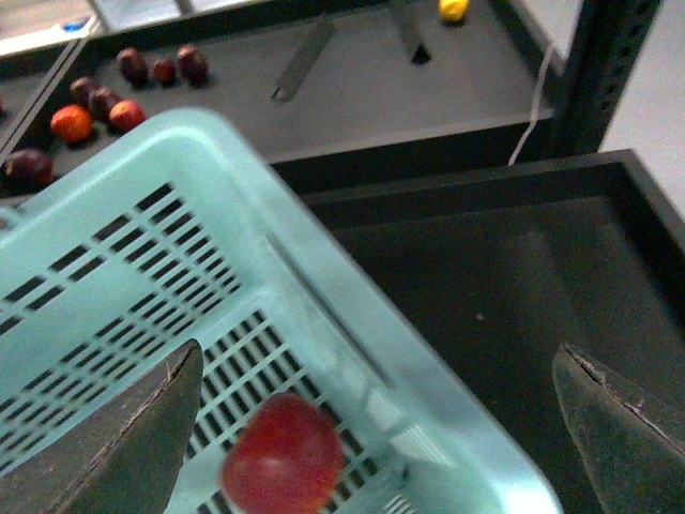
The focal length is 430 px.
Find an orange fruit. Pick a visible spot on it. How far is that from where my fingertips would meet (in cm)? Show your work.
Where the fingertips would meet: pixel (375, 358), depth ≈ 10.0 cm
Orange fruit: pixel (72, 122), depth ≈ 100.2 cm
Ahead = object depth - fingertip depth = 100.2 - 10.0 = 90.2 cm
Right of the fingertips ≈ -65.0 cm
Down from the fingertips ≈ -35.4 cm
Distance = sqrt(ahead^2 + right^2 + down^2) = sqrt(90.2^2 + (-65.0)^2 + (-35.4)^2) = 116.7 cm
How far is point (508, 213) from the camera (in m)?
0.688
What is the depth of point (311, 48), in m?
1.103
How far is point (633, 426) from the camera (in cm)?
7.5
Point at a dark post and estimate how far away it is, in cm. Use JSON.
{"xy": [605, 65], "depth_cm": 54.4}
